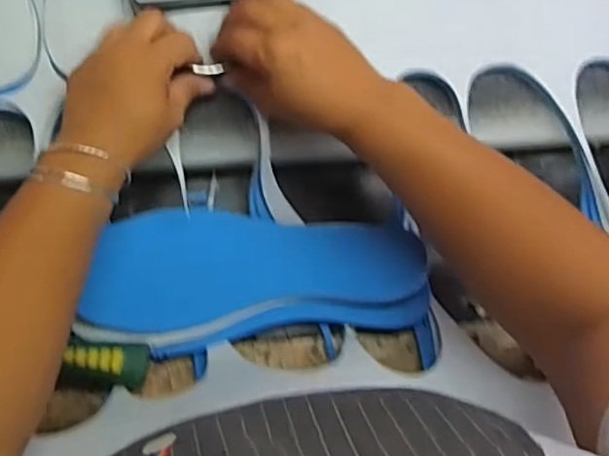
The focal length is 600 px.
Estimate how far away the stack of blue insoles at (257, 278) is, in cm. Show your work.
Opposite edges: (86, 278), (430, 294)
Physical size ~ 27.0 cm
Size in pixels = sqrt((430 - 86)**2 + (294 - 278)**2) = 344 px
Depth = focal length * physical size / size in pixels = 600 * 27.0 / 344 = 47.1 cm
